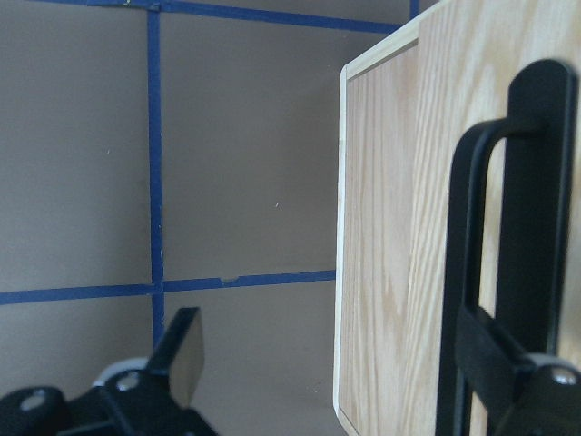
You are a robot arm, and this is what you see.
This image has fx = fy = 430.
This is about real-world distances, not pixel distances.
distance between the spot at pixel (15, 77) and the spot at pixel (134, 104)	9 cm
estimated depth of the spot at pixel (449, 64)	23 cm
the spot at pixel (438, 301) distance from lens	25 cm
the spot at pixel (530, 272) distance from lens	15 cm
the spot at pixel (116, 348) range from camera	37 cm
